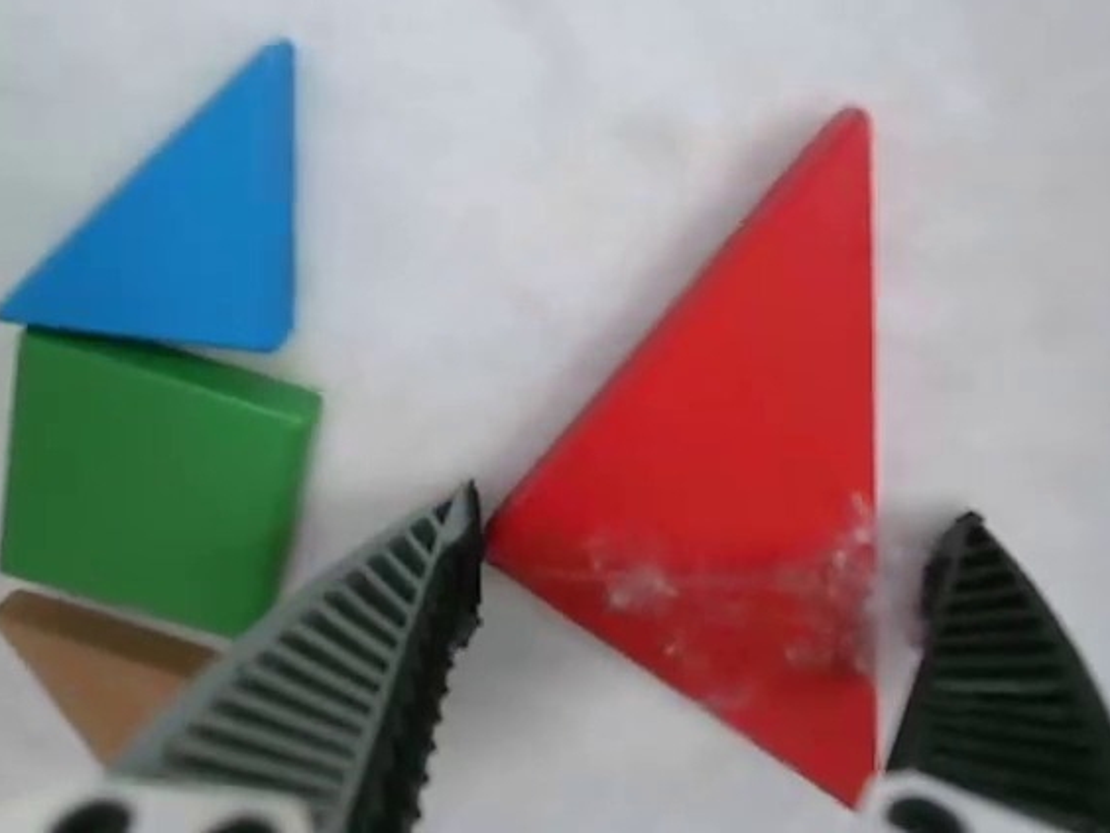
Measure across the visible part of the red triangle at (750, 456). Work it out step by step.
Actual size ≈ 4.0 cm
Opposite edges: (543, 458), (872, 456)
Size in the image = sqrt((872 - 543)^2 + (458 - 456)^2) = 329 px
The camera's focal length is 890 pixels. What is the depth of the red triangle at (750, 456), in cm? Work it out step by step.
Depth = focal length * actual size / size in the image = 890 * 4.0 / 329 = 10.8 cm
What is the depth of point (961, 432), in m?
0.116
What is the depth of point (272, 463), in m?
0.107
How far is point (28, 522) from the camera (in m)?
0.111
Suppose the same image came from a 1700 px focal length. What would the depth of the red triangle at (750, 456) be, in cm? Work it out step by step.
Depth = focal length * actual size / size in the image = 1700 * 4.0 / 329 = 20.7 cm
